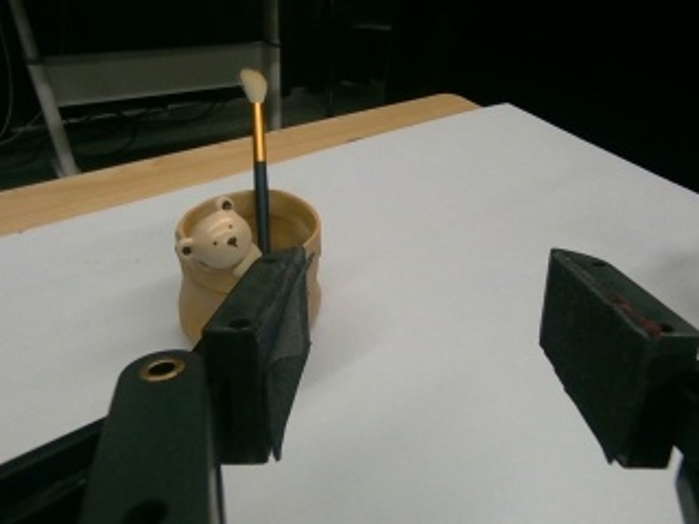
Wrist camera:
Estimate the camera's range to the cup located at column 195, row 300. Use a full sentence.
The cup located at column 195, row 300 has a depth from the camera of 264 mm.
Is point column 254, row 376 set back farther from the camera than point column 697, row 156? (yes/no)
no
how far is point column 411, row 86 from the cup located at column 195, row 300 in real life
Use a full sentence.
In the real scene, the cup located at column 195, row 300 and point column 411, row 86 are separated by 1412 mm, point to point.
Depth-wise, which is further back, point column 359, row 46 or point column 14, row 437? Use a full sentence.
Of the two, point column 359, row 46 and point column 14, row 437, the farther is point column 359, row 46.
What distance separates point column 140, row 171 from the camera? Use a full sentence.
From the viewpoint of this photo, point column 140, row 171 is 482 mm away.
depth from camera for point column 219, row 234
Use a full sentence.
The distance between the lens and point column 219, row 234 is 222 mm.
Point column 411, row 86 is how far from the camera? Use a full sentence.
The z-distance from the camera to point column 411, row 86 is 1516 mm.
